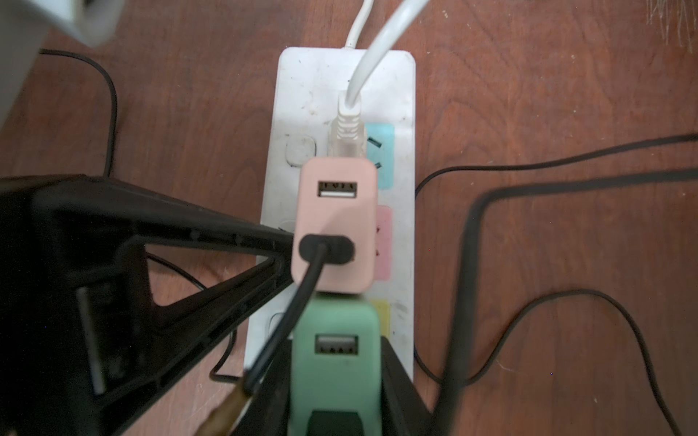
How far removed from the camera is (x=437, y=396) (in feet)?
0.42

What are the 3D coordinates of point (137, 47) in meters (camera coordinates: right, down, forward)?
(-0.147, -0.114, 0.176)

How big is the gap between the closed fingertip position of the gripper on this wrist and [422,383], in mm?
66

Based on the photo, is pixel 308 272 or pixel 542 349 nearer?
pixel 308 272

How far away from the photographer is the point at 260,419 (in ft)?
0.20

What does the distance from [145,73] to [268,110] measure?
0.09 m

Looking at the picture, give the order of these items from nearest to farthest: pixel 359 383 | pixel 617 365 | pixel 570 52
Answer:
1. pixel 359 383
2. pixel 617 365
3. pixel 570 52

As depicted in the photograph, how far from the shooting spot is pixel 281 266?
0.10 metres

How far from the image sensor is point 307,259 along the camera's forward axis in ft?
0.24

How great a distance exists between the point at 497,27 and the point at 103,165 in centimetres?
28.0

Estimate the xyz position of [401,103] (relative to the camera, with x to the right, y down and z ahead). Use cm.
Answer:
(3.2, -5.6, 13.0)

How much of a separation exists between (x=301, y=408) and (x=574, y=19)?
0.865ft

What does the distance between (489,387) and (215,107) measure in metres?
0.23

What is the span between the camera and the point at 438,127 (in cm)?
15.7

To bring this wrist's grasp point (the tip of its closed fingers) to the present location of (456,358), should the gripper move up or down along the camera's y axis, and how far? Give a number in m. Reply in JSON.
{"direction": "down", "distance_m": 0.021}

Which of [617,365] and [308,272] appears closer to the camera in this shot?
[308,272]

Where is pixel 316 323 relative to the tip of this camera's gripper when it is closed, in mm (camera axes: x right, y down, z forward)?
(-8, -22, -24)

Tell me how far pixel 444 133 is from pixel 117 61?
23.3 centimetres

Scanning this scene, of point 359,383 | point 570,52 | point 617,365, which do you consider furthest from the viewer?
point 570,52

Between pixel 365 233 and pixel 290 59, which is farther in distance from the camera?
pixel 290 59

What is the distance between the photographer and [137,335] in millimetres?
73

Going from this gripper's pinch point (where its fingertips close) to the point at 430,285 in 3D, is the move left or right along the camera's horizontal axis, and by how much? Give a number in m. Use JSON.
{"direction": "right", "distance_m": 0.050}

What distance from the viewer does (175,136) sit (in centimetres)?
16.2

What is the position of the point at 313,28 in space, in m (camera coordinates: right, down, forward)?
(-0.019, -0.124, 0.174)

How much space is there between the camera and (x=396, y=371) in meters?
0.07

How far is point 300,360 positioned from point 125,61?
227mm

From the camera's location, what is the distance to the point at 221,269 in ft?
0.48
